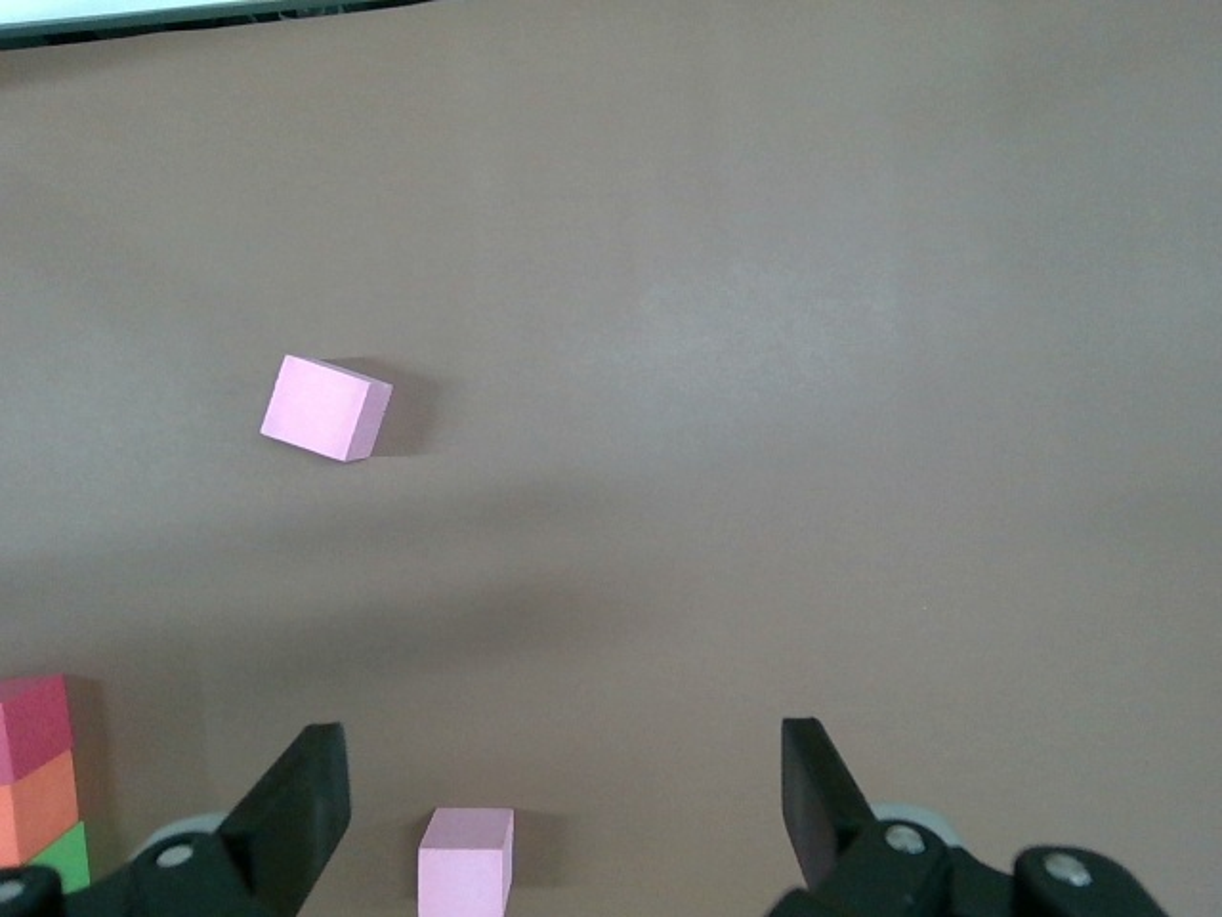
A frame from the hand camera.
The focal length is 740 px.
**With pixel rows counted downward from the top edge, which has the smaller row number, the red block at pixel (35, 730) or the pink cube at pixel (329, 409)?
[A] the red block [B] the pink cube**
[B] the pink cube

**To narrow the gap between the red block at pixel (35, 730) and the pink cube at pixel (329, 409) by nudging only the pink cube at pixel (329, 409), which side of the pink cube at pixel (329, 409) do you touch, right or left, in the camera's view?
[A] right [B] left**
[A] right

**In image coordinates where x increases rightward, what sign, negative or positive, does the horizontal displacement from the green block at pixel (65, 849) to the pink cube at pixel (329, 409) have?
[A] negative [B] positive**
[B] positive

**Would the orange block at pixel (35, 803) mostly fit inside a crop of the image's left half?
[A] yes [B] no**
[A] yes

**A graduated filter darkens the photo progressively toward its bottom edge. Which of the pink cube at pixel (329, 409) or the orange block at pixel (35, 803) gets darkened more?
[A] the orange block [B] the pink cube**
[A] the orange block

